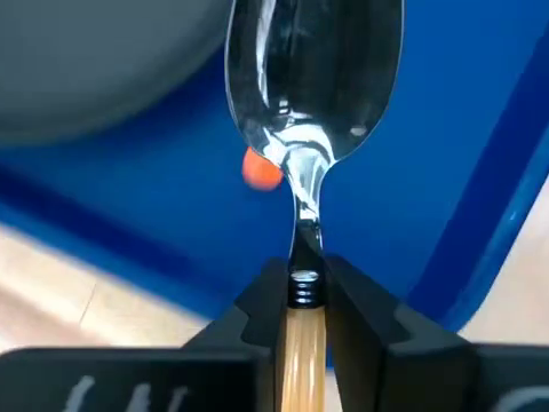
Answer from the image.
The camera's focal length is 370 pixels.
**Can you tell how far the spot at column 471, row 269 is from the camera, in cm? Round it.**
18 centimetres.

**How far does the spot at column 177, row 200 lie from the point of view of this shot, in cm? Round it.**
19 centimetres.

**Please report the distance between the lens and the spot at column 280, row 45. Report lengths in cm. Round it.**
10 centimetres.

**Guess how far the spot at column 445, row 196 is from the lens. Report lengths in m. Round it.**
0.19 metres.

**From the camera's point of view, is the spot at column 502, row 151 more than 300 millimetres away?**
Nope.

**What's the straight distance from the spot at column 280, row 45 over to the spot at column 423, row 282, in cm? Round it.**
14 centimetres.

